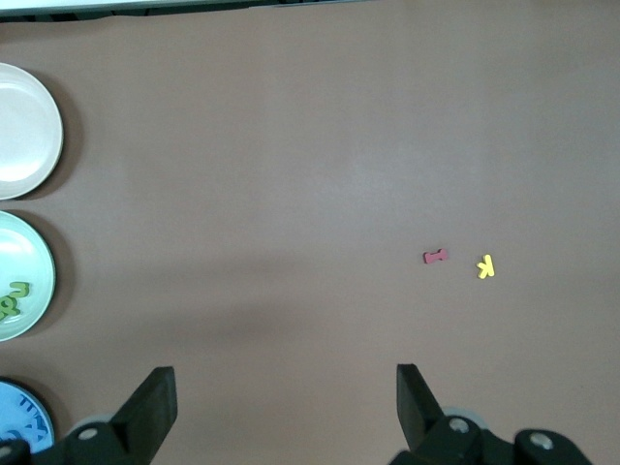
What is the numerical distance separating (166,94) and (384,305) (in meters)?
0.459

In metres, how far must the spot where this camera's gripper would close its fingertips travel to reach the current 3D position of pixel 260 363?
0.441

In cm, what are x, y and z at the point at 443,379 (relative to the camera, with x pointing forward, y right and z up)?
(57.5, 20.2, -22.4)

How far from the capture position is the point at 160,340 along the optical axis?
575mm

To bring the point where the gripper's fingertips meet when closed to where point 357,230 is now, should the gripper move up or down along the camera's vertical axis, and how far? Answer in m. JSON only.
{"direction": "up", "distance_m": 0.066}

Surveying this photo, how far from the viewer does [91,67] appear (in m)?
0.561

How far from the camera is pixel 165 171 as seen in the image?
1.857 feet

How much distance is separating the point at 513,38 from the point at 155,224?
1.992 ft

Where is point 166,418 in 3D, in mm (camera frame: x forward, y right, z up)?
(138, -54, -69)

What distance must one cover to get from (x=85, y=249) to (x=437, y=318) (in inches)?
21.62

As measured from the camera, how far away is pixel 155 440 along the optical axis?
0.128 m

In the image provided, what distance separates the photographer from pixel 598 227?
564 mm

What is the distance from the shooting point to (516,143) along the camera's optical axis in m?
0.560

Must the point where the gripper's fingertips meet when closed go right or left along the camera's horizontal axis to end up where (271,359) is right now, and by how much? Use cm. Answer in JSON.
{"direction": "left", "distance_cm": 5.1}

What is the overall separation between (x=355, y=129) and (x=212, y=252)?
0.932ft

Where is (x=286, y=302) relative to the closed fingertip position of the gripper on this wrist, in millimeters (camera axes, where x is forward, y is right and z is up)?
(408, -28, -45)

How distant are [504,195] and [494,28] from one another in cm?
24.9

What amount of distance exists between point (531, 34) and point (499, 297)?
398 mm

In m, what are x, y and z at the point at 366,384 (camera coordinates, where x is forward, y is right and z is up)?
(0.576, 0.084, -0.231)

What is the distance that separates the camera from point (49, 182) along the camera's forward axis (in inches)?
22.36

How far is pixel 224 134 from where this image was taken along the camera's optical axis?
0.564 m

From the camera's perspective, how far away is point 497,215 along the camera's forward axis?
0.565m
